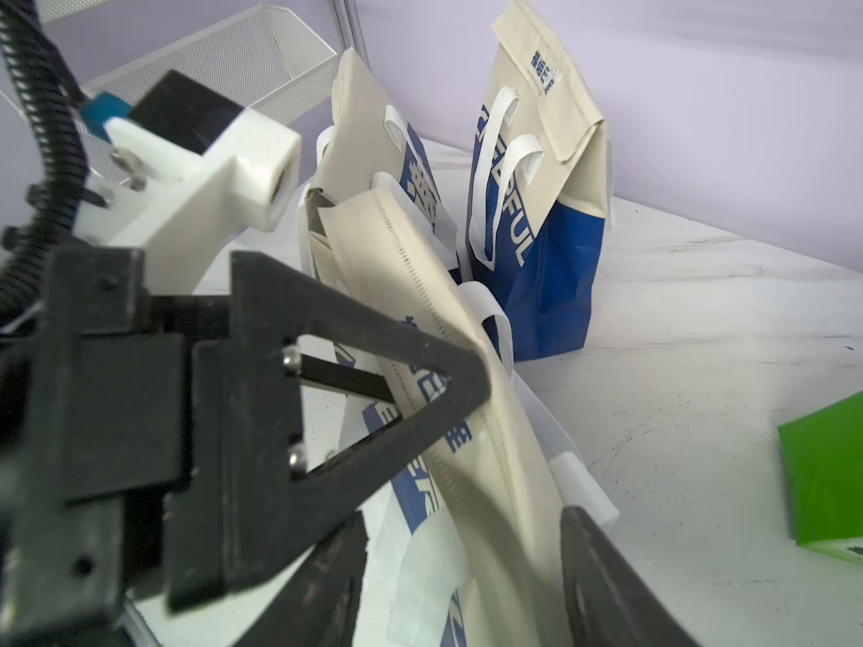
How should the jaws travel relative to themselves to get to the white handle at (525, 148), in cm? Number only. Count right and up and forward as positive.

4.6, 7.2, 23.2

